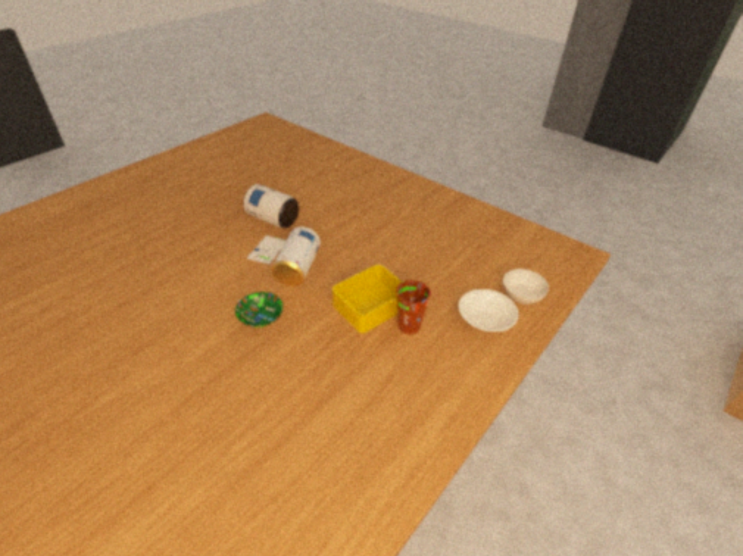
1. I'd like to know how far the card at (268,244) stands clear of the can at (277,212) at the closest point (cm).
2.6 cm
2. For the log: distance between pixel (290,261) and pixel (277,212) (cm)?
18.5 cm
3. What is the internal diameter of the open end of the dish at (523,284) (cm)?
8.3 cm
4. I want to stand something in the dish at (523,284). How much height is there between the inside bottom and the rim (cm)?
2.7 cm
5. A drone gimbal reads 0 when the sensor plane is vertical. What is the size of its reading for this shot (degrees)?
42°
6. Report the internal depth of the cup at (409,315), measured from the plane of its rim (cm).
8.4 cm
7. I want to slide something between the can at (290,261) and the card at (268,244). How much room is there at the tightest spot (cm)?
3.0 cm
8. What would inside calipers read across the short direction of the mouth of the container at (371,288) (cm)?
9.0 cm
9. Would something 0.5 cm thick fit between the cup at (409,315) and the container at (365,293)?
yes
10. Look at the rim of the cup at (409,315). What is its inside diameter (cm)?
5.6 cm
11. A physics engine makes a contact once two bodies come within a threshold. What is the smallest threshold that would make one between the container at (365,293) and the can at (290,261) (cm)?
7.0 cm
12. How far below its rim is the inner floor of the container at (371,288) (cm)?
4.1 cm
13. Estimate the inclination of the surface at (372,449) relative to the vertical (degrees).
90°
